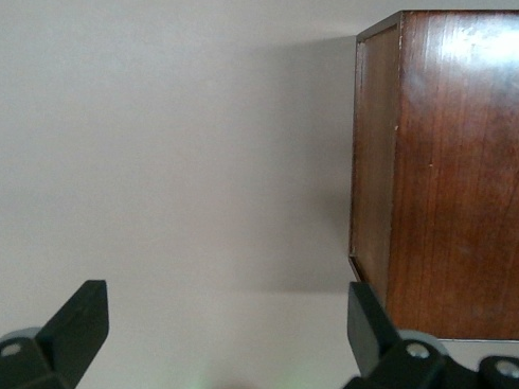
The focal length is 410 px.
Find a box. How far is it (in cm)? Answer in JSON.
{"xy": [483, 177], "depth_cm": 41.1}
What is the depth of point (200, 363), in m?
0.69
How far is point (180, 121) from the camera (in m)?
0.63
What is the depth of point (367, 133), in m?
0.54
